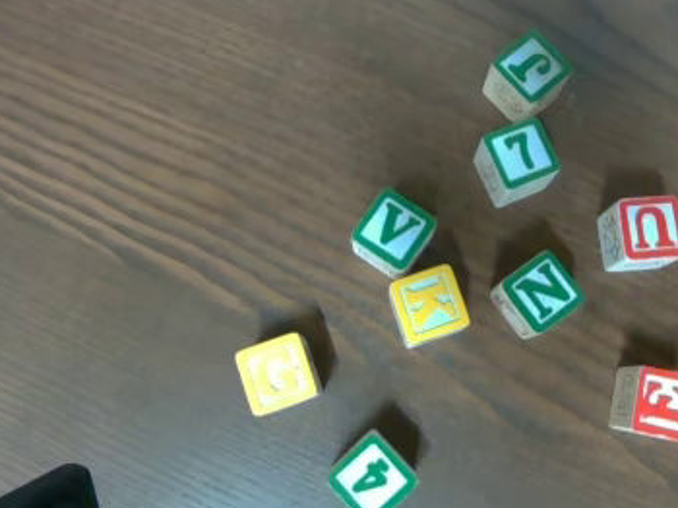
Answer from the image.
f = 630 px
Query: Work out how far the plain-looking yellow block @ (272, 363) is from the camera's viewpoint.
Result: The camera is 28.2 centimeters from the plain-looking yellow block @ (272, 363).
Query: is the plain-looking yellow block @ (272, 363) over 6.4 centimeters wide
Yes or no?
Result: No.
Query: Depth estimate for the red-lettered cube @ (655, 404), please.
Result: 28.3 centimeters or so.
